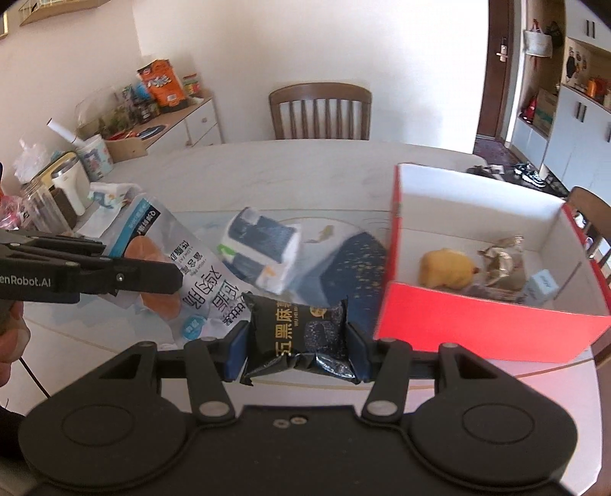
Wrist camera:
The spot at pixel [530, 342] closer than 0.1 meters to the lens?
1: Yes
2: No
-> 2
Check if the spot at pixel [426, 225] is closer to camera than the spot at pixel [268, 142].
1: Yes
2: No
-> 1
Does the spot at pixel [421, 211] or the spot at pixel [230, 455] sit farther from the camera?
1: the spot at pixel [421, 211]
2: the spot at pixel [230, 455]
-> 1
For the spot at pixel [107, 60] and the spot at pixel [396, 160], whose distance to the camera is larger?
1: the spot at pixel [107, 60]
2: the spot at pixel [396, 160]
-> 1
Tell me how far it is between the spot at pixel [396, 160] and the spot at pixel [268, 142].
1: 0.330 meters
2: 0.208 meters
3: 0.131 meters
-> 1
